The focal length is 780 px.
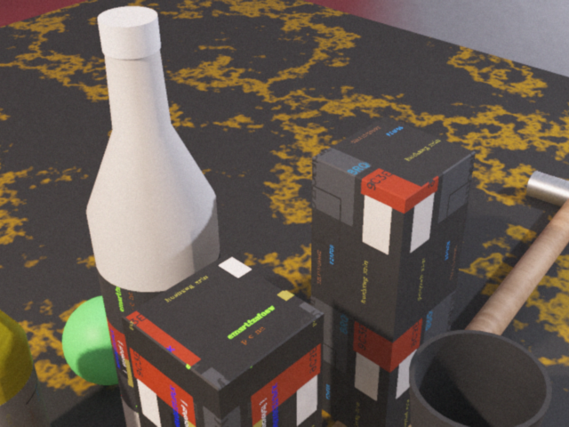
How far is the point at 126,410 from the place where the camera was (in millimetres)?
533

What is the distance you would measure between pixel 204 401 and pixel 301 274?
0.356 meters

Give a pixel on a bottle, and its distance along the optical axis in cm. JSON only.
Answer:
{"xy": [144, 188], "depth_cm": 42.7}

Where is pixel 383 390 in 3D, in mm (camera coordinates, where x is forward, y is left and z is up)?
(507, -65, -116)

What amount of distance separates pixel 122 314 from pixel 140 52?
0.531 ft

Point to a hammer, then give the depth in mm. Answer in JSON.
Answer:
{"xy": [551, 243], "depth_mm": 696}

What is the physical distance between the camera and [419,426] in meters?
0.443

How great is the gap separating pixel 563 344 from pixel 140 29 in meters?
0.427

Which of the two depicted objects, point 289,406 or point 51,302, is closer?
point 289,406

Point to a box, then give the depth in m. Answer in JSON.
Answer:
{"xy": [384, 261], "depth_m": 0.454}

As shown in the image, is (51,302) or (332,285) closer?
(332,285)

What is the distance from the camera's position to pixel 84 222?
30.57 inches

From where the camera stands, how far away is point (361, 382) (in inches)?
20.53

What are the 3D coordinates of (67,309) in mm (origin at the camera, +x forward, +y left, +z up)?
(669, 186, -82)

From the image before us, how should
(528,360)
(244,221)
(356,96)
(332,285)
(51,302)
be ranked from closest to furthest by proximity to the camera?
(528,360) → (332,285) → (51,302) → (244,221) → (356,96)

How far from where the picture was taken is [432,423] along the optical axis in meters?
0.426

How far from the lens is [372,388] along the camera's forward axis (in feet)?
1.691

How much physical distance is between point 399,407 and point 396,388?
0.080ft

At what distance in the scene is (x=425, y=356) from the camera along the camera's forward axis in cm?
46.6

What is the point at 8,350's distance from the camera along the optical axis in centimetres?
43.5
